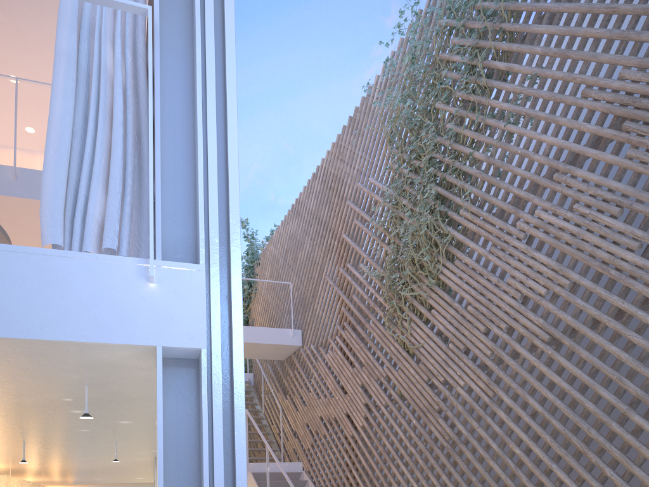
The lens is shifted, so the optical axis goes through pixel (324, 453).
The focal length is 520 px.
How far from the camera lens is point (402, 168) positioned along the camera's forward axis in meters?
3.48

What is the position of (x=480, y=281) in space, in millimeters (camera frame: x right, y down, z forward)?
(833, -914, 2781)

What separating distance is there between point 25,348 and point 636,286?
207cm

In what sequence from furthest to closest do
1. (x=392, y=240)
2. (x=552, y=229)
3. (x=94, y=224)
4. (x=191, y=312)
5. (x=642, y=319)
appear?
(x=392, y=240), (x=552, y=229), (x=642, y=319), (x=94, y=224), (x=191, y=312)

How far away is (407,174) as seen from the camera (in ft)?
11.2

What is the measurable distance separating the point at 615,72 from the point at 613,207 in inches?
91.3

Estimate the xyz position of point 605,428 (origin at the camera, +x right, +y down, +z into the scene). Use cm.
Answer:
(196, -17, 364)

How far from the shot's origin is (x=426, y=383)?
3.24 metres

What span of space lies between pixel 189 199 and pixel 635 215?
6.10ft

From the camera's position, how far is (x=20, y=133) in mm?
3788

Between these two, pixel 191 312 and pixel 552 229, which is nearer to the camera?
pixel 191 312

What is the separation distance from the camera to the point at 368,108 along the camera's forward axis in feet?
13.3

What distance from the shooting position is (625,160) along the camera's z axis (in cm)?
204

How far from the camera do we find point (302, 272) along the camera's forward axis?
17.3 feet

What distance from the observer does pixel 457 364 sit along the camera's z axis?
298 centimetres

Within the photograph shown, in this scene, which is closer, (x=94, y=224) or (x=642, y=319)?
(x=94, y=224)

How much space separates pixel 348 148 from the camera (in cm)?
439

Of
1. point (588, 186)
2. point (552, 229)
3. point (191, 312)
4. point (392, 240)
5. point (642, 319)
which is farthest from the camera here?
point (392, 240)

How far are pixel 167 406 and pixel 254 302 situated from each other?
6.06 meters

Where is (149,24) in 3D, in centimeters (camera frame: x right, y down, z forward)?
(-33, -81, 99)

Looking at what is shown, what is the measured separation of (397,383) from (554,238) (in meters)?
1.39

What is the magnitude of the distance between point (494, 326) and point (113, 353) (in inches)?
85.9

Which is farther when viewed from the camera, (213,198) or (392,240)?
(392,240)
